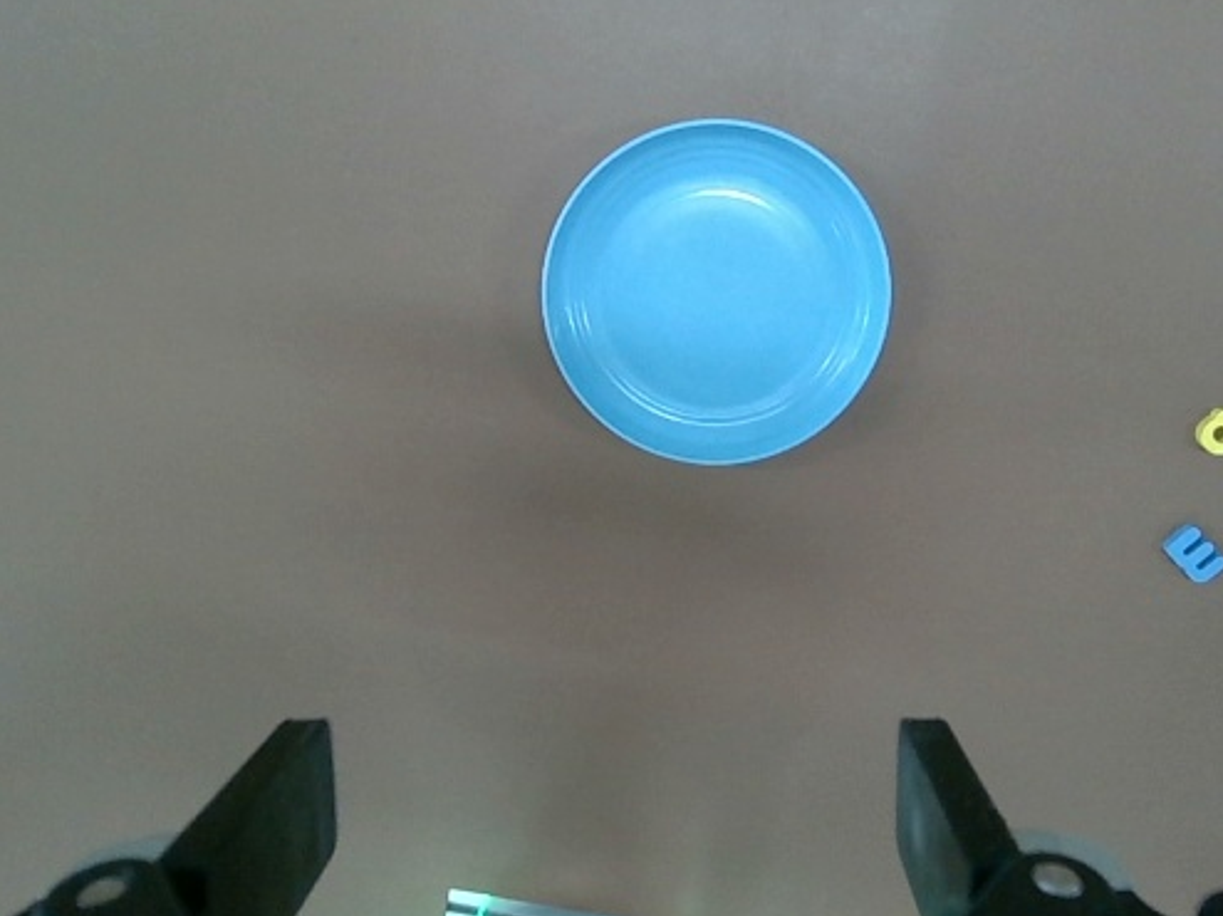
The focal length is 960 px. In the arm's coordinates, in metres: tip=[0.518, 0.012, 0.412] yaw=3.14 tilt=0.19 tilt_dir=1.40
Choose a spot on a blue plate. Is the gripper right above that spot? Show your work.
Blue plate: at (716, 268)
Spot straight below the gripper: (681, 294)
Gap right in the image ≈ 0.020 m
Gap up in the image ≈ 0.015 m
Image right, in the arm's axes = (cos(yaw), sin(yaw)) = (cos(3.14), sin(3.14)) = (-1.000, 0.002)
Image up, in the arm's axes = (-sin(yaw), cos(yaw)) = (-0.002, -1.000)
Move = gap right × image right + gap up × image up = 0.020 × (-1.000, 0.002) + 0.015 × (-0.002, -1.000) = (-0.020, -0.015) m
Goal = tip + move = (0.518, 0.012) + (-0.020, -0.015) = (0.498, -0.003) m
Length of the move = √((-0.020)² + (-0.015)²) = 0.025 m
Lined up (within 0.02 m)? 0.025 ≥ 0.02, so no
